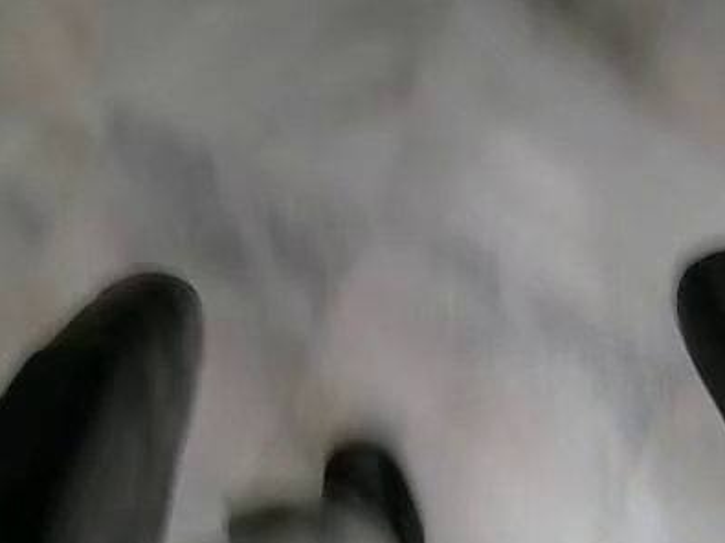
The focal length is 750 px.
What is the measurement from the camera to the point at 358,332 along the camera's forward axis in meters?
0.610

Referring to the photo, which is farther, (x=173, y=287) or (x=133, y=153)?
(x=133, y=153)

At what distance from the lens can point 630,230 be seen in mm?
593

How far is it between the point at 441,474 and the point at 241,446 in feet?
0.546

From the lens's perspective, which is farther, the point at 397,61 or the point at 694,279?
the point at 397,61

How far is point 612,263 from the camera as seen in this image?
0.592m

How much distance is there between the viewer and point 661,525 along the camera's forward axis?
0.569m

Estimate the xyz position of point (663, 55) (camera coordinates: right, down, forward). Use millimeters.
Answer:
(243, -174, 601)

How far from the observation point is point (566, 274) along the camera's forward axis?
23.45 inches

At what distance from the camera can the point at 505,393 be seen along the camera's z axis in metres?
0.592

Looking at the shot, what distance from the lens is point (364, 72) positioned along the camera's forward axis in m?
0.631

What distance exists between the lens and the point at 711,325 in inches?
3.69

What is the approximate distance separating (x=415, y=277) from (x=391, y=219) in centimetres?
5.3

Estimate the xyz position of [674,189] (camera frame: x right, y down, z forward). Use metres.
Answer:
(0.248, -0.065, 0.592)

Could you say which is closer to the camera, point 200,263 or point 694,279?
point 694,279

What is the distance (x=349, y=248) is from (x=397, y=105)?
0.418ft

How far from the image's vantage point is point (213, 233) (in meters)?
0.632

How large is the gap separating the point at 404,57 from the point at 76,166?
12.06 inches

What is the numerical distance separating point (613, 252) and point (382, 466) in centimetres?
25.2

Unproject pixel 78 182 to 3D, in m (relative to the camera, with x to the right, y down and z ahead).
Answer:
(-0.255, -0.079, 0.653)

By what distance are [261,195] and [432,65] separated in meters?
0.181
